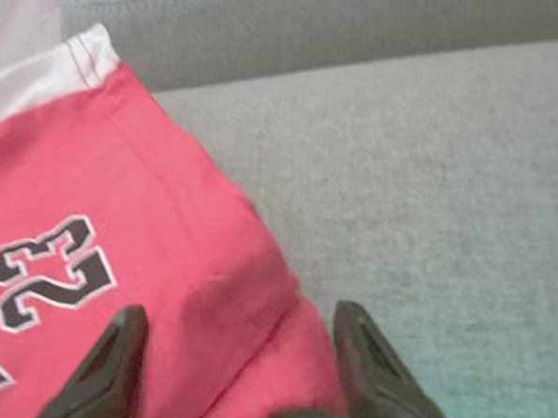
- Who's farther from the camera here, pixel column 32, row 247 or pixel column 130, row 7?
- pixel column 130, row 7
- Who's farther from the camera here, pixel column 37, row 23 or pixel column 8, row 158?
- pixel column 37, row 23
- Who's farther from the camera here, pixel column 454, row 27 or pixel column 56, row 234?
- pixel column 454, row 27
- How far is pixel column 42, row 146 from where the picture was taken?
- ~16.6 cm
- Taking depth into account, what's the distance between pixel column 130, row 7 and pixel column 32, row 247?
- ~22.8 cm
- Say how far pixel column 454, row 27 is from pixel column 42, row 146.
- ~24.8 cm
